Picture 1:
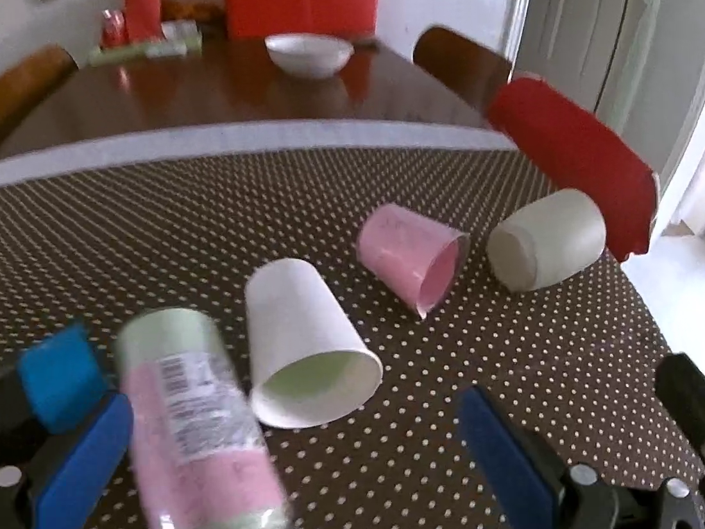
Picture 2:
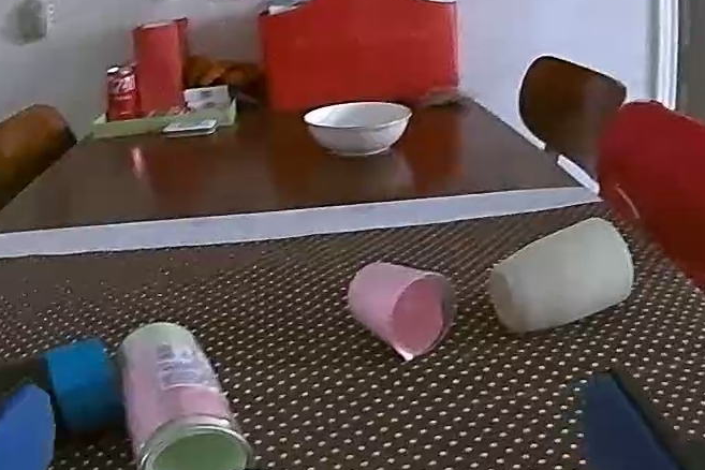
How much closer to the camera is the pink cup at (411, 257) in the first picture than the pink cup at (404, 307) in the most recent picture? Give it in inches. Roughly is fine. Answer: 10 in
